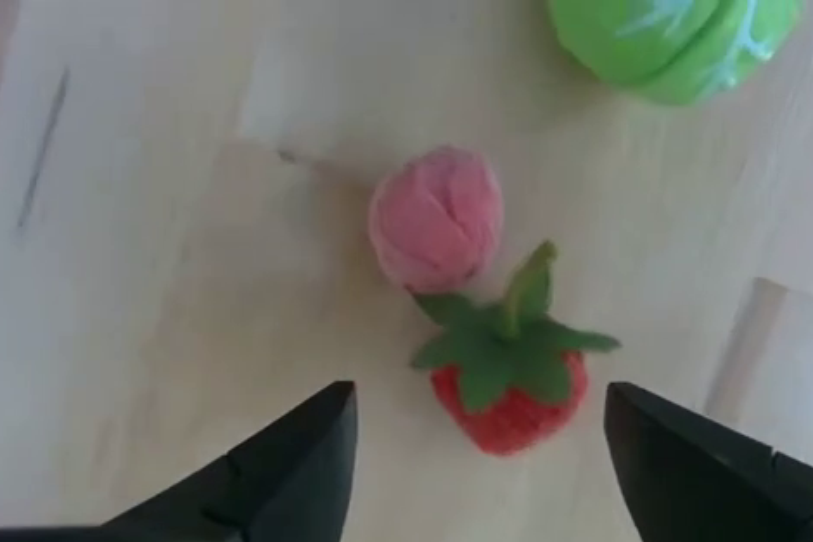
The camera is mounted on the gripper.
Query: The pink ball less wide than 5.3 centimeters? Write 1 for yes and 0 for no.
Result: 1
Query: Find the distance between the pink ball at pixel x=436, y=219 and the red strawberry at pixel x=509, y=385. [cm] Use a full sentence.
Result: The direct distance between the pink ball and the red strawberry works out to 3.8 centimeters.
